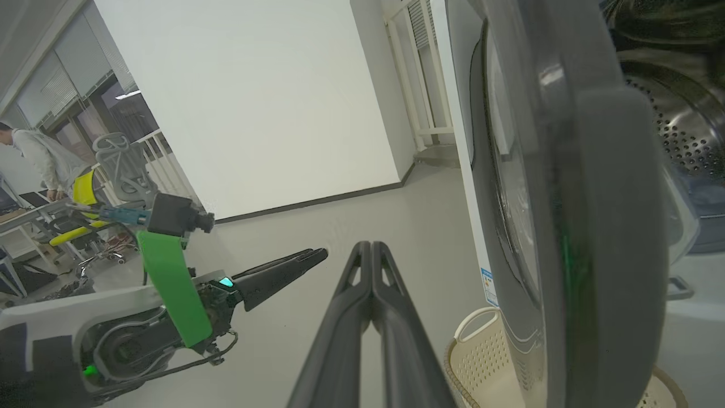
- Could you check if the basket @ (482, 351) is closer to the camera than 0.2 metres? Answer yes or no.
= No.
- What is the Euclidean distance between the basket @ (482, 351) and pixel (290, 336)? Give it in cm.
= 52.3
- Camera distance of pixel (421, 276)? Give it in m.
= 0.861
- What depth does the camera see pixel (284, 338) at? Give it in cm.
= 79.5
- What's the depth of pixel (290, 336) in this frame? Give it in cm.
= 79.5
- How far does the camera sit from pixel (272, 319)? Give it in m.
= 0.901
